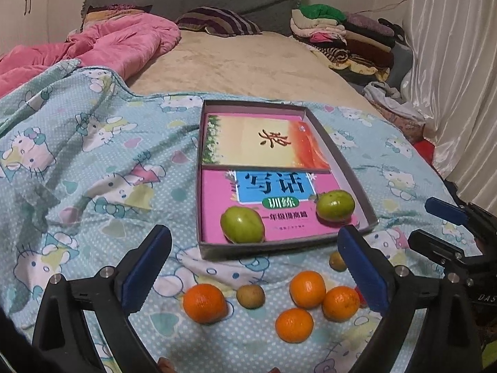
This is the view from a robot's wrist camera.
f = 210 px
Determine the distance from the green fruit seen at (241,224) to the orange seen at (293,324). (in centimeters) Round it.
~11 centimeters
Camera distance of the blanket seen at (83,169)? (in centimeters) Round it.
~24 centimeters
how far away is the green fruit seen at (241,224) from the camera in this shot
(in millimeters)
~206 millimeters
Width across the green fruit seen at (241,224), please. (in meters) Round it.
~0.05 meters
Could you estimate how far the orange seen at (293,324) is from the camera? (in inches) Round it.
~6 inches
